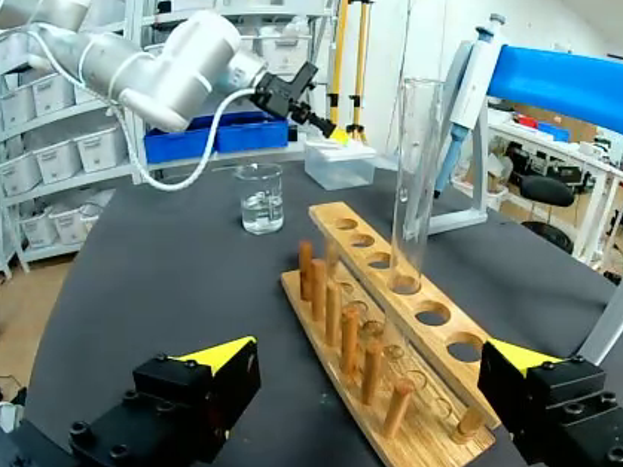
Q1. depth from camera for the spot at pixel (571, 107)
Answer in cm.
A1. 18.9cm

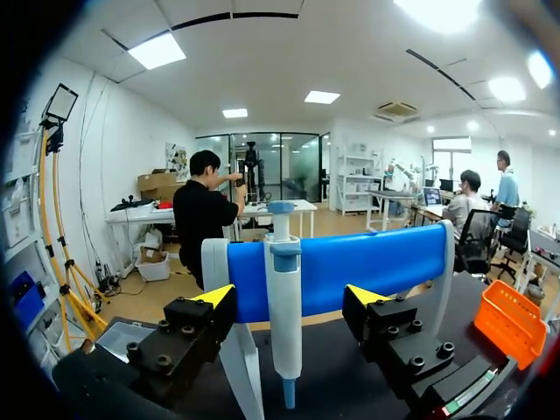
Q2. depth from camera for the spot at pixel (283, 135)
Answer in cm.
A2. 535.3cm

